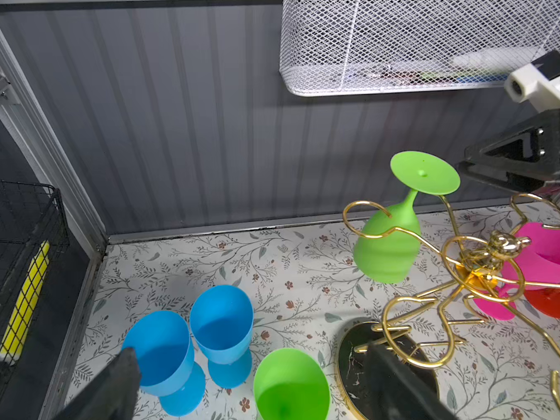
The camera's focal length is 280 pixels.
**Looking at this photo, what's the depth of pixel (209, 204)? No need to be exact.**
That's 26 inches.

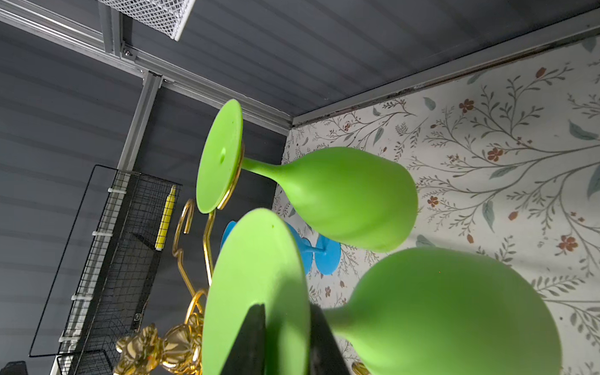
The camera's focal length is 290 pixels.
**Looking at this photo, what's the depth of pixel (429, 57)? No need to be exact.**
That's 18 inches.

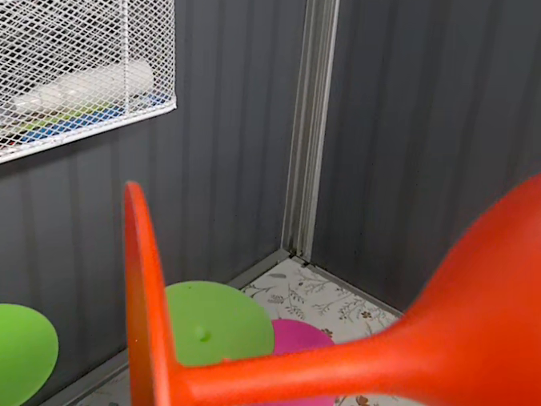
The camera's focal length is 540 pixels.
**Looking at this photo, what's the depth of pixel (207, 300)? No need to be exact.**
That's 12 inches.

